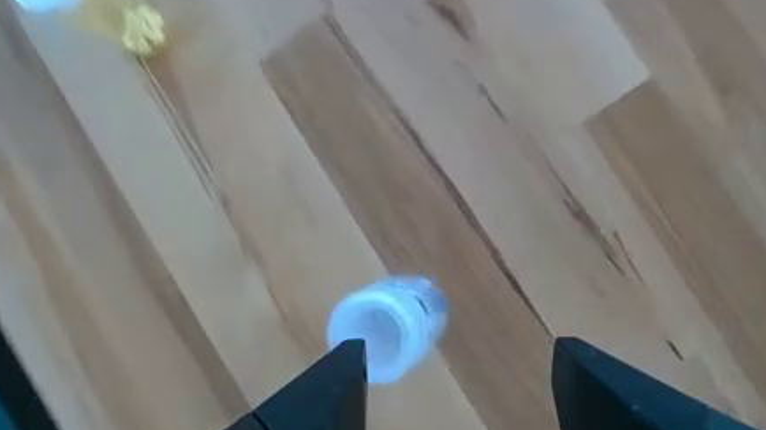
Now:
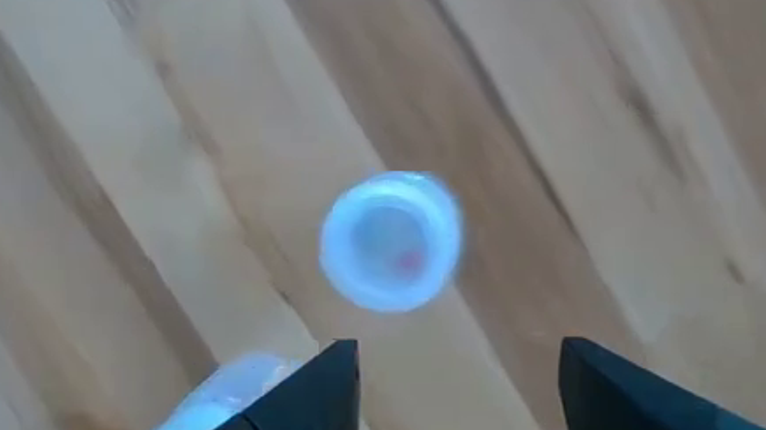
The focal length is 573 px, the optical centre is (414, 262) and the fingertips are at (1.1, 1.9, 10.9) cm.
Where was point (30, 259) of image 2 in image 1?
[127, 345]
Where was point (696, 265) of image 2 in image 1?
[641, 343]
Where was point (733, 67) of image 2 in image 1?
[654, 184]
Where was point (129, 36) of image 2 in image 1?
[202, 180]
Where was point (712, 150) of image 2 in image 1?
[644, 249]
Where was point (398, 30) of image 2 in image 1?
[393, 167]
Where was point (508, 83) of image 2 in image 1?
[477, 203]
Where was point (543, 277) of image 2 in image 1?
[515, 355]
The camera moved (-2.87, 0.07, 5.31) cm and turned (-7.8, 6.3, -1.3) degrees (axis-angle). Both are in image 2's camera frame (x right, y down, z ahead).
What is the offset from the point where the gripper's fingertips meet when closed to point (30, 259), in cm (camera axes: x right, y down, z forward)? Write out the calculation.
Match in image 1: (127, 345)
Lens distortion: small, but the parallax is too slight for a reliable depth
Estimated depth ≈ 20.6 cm
Right of the camera ≈ -14.0 cm
Down from the camera ≈ -0.1 cm
Offset = (right, down, depth) − fingertips = (-14.0, -0.1, 20.6) − (1.1, 1.9, 10.9) = (-15.1, -2.0, 9.7) cm
Between the fingers? no
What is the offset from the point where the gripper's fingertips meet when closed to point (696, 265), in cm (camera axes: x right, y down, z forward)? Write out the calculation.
Match in image 1: (641, 343)
Lens distortion: small
Corrected for the turn = (641, 343) rotated by (7.8, -6.3, 1.3) degrees = (568, 267)
Disparity in x = 568 − 696 = -128 px
Pixels from centre = 568 − 414 = 154 px
Depth = (focal length × move right − pixels from centre × move ahead) ÷ disparity = (573 × (-2.87) − 154 × 5.31) ÷ (-128) = (-1644.51 − 817.74) ÷ (-128) = -2462.25 ÷ (-128) = 19.2 cm
Right of the camera = (x − centre x) × depth ÷ focal length = (696 − 414) × 19.2 ÷ 573 = 9.4 cm
Down from the camera = (y − centre y) × depth ÷ focal length = (265 − 262) × 19.2 ÷ 573 = 0.1 cm
Offset = (right, down, depth) − fingertips = (9.4, 0.1, 19.2) − (1.1, 1.9, 10.9) = (8.3, -1.8, 8.3) cm
Between the fingers? no
